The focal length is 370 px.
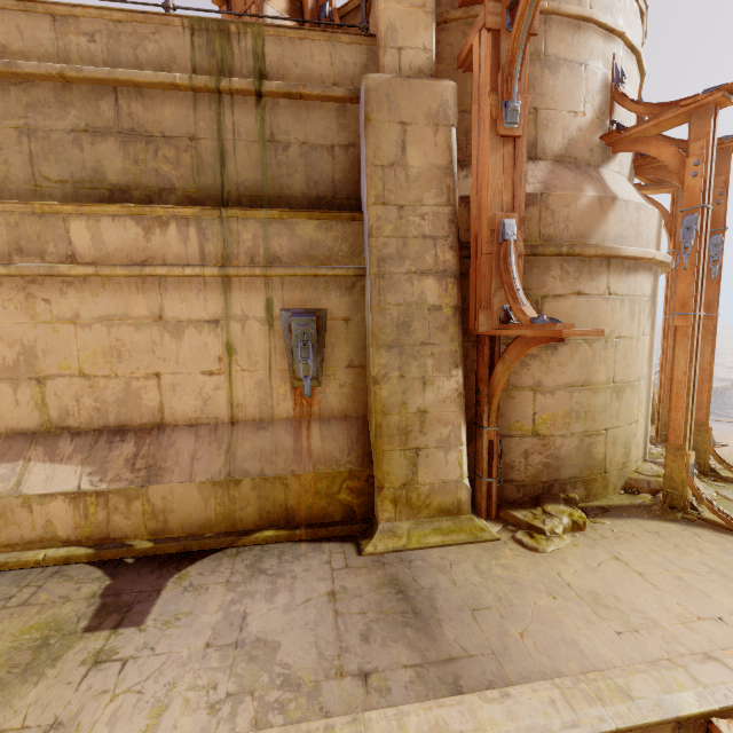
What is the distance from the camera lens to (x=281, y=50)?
430cm

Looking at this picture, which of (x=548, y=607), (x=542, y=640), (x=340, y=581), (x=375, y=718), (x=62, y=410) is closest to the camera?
(x=375, y=718)

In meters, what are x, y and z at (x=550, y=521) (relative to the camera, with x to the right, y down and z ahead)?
(2.12, 1.79, 4.23)

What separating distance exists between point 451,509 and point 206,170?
491 cm

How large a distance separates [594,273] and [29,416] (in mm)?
6931

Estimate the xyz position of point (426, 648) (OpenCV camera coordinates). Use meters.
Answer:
(0.45, 2.13, 2.77)

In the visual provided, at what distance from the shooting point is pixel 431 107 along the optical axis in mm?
4262

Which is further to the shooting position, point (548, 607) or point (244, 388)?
point (244, 388)

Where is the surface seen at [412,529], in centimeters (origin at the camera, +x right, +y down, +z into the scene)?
(53, 185, 416)

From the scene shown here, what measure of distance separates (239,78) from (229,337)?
119 inches

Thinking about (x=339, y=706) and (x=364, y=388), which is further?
(x=364, y=388)

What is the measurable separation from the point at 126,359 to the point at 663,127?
7156 mm

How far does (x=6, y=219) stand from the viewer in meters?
3.89

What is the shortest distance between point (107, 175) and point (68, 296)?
1436 millimetres

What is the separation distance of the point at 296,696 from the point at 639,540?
391 centimetres

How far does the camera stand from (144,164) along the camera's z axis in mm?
4211

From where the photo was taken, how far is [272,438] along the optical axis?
4.42 m

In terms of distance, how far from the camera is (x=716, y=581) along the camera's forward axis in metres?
3.43

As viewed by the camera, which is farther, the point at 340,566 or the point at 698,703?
the point at 340,566

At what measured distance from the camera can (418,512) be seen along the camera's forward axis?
4.21 m

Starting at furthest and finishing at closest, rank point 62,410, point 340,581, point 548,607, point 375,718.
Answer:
point 62,410, point 340,581, point 548,607, point 375,718

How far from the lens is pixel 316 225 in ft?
14.4

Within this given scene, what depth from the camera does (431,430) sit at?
13.9 ft
